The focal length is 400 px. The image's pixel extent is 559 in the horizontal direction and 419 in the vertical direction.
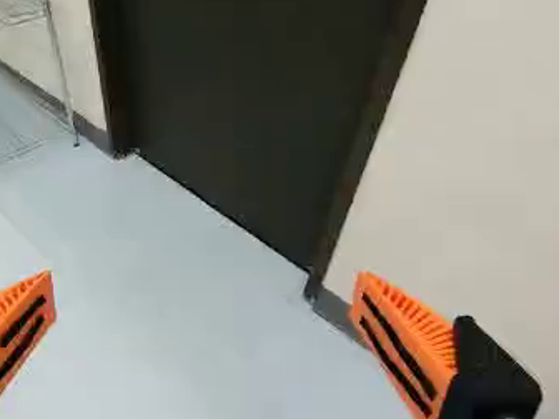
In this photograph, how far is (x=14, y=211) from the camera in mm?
1162

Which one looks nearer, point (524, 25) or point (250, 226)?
point (524, 25)

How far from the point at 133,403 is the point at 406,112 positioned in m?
0.807

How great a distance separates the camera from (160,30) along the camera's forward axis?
1.059 m

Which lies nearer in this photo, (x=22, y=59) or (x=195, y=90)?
(x=195, y=90)

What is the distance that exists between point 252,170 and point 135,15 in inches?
22.75

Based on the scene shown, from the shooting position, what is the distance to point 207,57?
100.2 cm

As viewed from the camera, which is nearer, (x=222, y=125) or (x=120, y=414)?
(x=120, y=414)

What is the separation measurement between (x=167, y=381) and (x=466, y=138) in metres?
0.772

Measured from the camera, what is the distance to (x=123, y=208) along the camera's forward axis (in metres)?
1.251

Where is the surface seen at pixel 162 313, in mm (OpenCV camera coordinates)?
(-306, 273, 1012)

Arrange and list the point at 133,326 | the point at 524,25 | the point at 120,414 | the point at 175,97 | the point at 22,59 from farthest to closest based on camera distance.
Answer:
the point at 22,59 > the point at 175,97 > the point at 133,326 > the point at 120,414 > the point at 524,25

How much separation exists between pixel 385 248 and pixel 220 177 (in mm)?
530

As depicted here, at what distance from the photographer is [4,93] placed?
1.621 m

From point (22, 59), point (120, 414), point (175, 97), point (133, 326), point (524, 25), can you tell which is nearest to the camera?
point (524, 25)

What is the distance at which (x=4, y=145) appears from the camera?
1.364 meters

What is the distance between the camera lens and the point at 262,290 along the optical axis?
3.684ft

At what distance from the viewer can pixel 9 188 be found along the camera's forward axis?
1233mm

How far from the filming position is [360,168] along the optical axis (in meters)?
0.837

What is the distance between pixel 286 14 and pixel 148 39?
49.9cm

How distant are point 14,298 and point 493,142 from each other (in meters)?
0.694

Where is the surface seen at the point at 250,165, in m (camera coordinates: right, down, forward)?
(-0.084, -0.123, 1.109)

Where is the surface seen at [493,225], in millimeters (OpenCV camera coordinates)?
(342, 24, 743)
